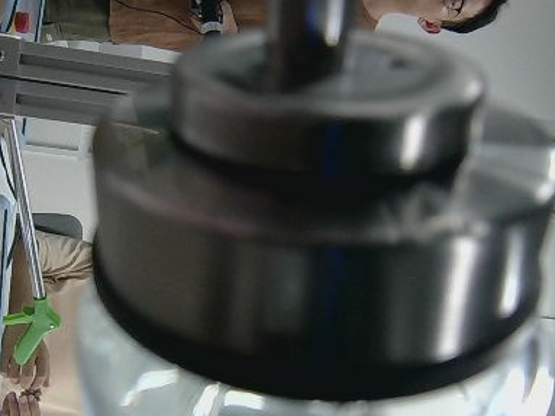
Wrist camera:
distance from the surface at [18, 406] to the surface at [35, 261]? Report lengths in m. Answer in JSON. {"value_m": 0.405}
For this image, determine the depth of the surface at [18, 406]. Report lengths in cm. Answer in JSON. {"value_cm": 128.2}
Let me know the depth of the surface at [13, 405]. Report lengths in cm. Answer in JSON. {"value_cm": 128.2}
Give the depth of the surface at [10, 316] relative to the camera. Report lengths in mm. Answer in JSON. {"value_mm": 1086}
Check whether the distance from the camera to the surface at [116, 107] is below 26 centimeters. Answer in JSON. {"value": false}
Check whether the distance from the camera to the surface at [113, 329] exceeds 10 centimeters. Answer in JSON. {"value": true}
